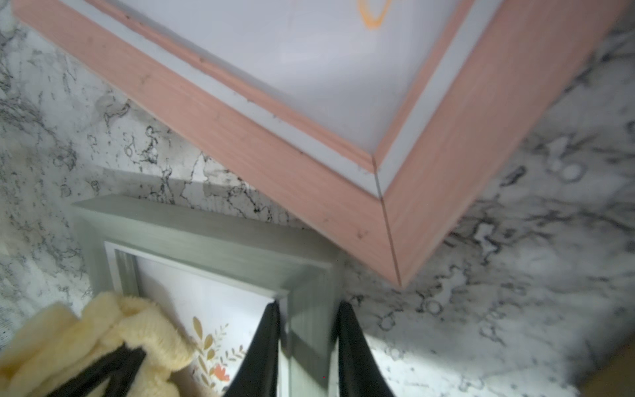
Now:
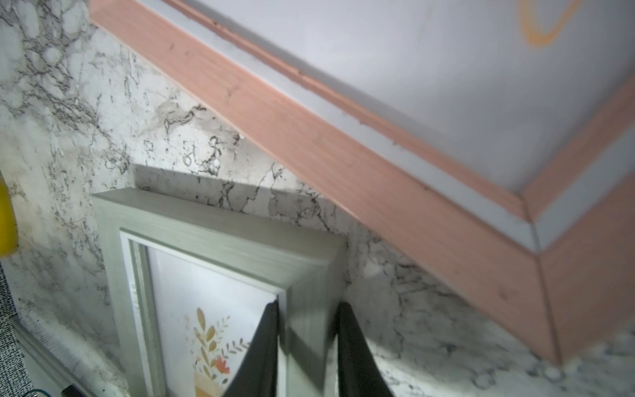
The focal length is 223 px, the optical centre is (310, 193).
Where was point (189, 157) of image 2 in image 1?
[129, 148]
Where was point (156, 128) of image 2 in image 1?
[98, 122]
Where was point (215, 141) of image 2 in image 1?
[151, 130]
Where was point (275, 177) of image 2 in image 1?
[205, 160]
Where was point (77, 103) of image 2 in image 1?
[20, 102]
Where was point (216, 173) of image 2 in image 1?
[155, 161]
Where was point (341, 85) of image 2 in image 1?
[240, 71]
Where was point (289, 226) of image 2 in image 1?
[220, 203]
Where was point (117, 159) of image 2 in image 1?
[64, 156]
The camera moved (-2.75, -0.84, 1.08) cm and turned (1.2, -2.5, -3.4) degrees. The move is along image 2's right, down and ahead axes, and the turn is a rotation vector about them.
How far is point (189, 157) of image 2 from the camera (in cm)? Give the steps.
In image 1: (129, 148)
Lens distortion: small
Without the rotation = (129, 148) rotated by (-1.2, 2.5, 3.4) degrees = (148, 144)
Disparity in x = 148 - 189 = -41 px
Pixels from centre = 148 - 310 = -162 px
Depth = (focal length * move right - pixels from centre * move ahead) / disparity = (223 * (-2.75) - (-162) * 1.08) / (-41) = (-613.25 - (-174.96)) / (-41) = -438.29 / (-41) = 10.7 cm
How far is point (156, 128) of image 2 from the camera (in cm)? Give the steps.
In image 1: (98, 122)
Lens distortion: small
Without the rotation = (98, 122) rotated by (-1.2, 2.5, 3.4) degrees = (121, 118)
Disparity in x = 121 - 156 = -35 px
Pixels from centre = 121 - 310 = -189 px
Depth = (focal length * move right - pixels from centre * move ahead) / disparity = (223 * (-2.75) - (-189) * 1.08) / (-35) = (-613.25 - (-204.12)) / (-35) = -409.13 / (-35) = 11.7 cm
